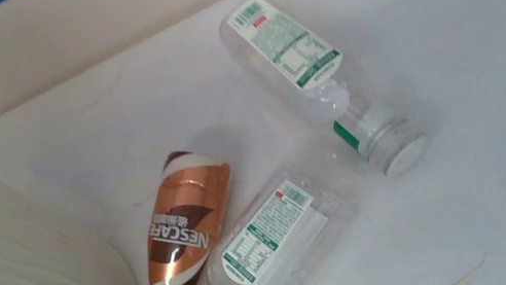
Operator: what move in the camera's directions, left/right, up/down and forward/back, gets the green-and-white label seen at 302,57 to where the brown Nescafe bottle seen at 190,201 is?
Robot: 8.8cm to the left / 11.4cm down / 0.0cm back
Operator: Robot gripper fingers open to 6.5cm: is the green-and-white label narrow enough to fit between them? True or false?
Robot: true
